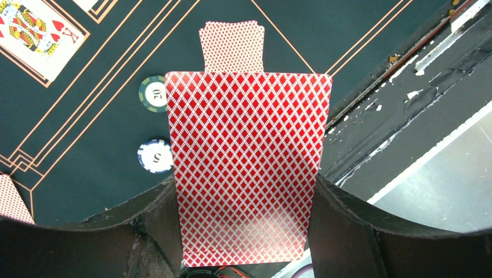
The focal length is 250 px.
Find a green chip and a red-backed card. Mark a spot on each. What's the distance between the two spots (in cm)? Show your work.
Green chip: at (152, 98), depth ≈ 27.5 cm
Red-backed card: at (248, 117), depth ≈ 9.8 cm
Difference across the image ≈ 11.3 cm
Depth difference = 27.5 − 9.8 = 17.7 cm
Distance = √(difference across the image² + depth difference²) = √(11.3² + 17.7²) = 21.0 cm
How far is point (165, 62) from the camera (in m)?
0.271
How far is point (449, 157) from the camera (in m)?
0.339
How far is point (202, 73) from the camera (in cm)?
9.1
